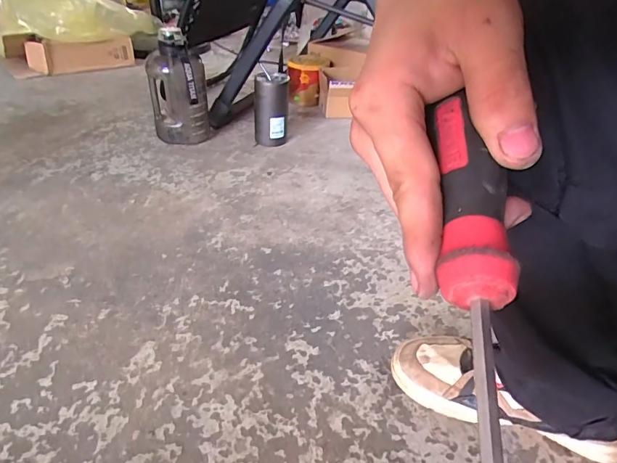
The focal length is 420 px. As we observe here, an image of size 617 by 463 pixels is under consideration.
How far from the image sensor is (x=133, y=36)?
5.402 feet

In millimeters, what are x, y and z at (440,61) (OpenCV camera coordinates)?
(52, -67, 168)

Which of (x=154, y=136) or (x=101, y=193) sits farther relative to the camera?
(x=154, y=136)

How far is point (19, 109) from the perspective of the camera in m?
1.214

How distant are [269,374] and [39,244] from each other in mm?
478

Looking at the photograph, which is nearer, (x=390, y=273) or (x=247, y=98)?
(x=390, y=273)

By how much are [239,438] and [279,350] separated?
131 mm

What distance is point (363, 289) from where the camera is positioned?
2.251ft

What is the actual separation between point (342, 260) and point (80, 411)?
44.1 cm

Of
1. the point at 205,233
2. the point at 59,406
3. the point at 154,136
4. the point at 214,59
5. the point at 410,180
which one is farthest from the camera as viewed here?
the point at 214,59

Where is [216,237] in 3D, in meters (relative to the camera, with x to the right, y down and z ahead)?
(-0.168, 0.011, 0.777)

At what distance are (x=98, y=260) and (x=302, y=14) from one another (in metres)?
2.354

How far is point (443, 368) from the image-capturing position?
498 mm

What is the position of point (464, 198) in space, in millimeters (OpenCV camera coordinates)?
(58, -12, 158)

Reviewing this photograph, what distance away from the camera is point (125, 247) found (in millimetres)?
749

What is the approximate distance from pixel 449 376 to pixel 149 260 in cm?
49.7

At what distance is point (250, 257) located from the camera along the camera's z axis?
2.426 ft

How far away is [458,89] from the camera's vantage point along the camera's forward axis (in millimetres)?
177

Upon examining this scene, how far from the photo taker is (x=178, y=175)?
3.166ft

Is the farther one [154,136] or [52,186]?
[154,136]

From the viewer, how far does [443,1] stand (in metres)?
0.164

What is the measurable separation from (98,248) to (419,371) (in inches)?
22.28

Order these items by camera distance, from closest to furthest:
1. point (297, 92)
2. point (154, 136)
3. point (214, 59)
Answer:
point (154, 136)
point (297, 92)
point (214, 59)
